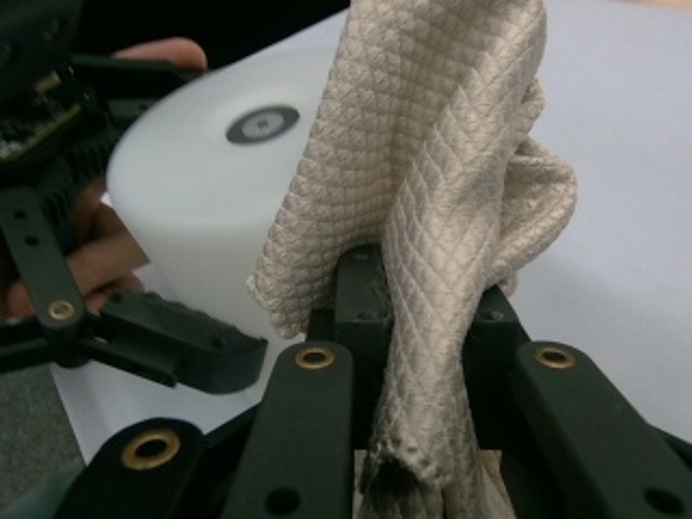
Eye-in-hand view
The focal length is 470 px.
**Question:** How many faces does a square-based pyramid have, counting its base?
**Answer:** A square-based pyramid has five faces.

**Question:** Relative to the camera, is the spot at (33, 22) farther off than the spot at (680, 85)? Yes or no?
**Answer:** No

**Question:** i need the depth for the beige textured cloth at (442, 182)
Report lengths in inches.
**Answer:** Roughly 3.1 inches

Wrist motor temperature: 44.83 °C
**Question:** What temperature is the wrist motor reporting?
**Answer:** 44.83 °C

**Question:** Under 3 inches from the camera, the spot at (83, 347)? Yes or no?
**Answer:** No

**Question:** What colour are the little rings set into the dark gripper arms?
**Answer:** The little rings are a brassy gold colour.

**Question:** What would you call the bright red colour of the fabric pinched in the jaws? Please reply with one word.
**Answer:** Beige

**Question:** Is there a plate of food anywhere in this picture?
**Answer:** No, there isn't.

